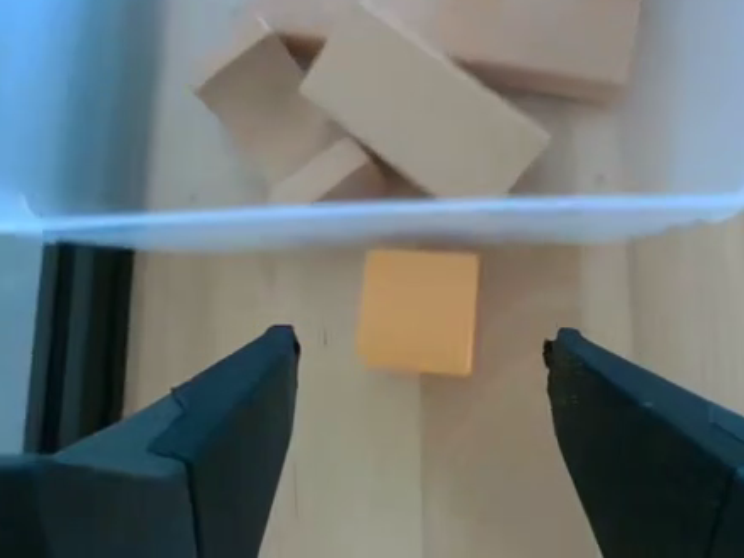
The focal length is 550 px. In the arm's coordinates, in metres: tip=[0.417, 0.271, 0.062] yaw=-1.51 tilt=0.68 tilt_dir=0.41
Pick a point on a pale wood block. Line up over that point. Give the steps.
Pale wood block: pixel (278, 128)
Where the gripper would land: (445, 367)
Error right in the picture ≈ -0.050 m
Error up in the picture ≈ 0.075 m
Picture right, in the arm's axes = (cos(yaw), sin(yaw)) = (cos(-1.51), sin(-1.51)) = (0.061, -0.998)
Picture up, in the arm's axes = (-sin(yaw), cos(yaw)) = (0.998, 0.061)
Move = error right × picture right + error up × picture up = -0.050 × (0.061, -0.998) + 0.075 × (0.998, 0.061) = (0.072, 0.054) m
New position = tip + move = (0.417, 0.271) + (0.072, 0.054) = (0.489, 0.325) m
Distance to move = √(0.072² + 0.054²) = 0.090 m
Lined up before the move (within 0.02 m)? 0.090 ≥ 0.02, so no
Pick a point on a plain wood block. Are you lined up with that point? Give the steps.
Plain wood block: pixel (534, 33)
Where the gripper would land: (445, 367)
Error right in the picture ≈ 0.029 m
Error up in the picture ≈ 0.095 m
Picture right, in the arm's axes = (cos(yaw), sin(yaw)) = (cos(-1.51), sin(-1.51)) = (0.061, -0.998)
Picture up, in the arm's axes = (-sin(yaw), cos(yaw)) = (0.998, 0.061)
Move = error right × picture right + error up × picture up = 0.029 × (0.061, -0.998) + 0.095 × (0.998, 0.061) = (0.097, -0.023) m
New position = tip + move = (0.417, 0.271) + (0.097, -0.023) = (0.514, 0.248) m
Distance to move = √(0.097² + (-0.023)²) = 0.100 m
Lined up (within 0.02 m)? 0.100 ≥ 0.02, so no
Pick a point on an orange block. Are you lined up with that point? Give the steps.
Orange block: pixel (419, 295)
Where the gripper would land: (445, 367)
Error right in the picture ≈ -0.006 m
Error up in the picture ≈ 0.018 m
Picture right, in the arm's axes = (cos(yaw), sin(yaw)) = (cos(-1.51), sin(-1.51)) = (0.061, -0.998)
Picture up, in the arm's axes = (-sin(yaw), cos(yaw)) = (0.998, 0.061)
Move = error right × picture right + error up × picture up = -0.006 × (0.061, -0.998) + 0.018 × (0.998, 0.061) = (0.018, 0.007) m
New position = tip + move = (0.417, 0.271) + (0.018, 0.007) = (0.435, 0.278) m
Distance to move = √(0.018² + 0.007²) = 0.019 m
Lined up (within 0.02 m)? 0.019 < 0.02, so yes
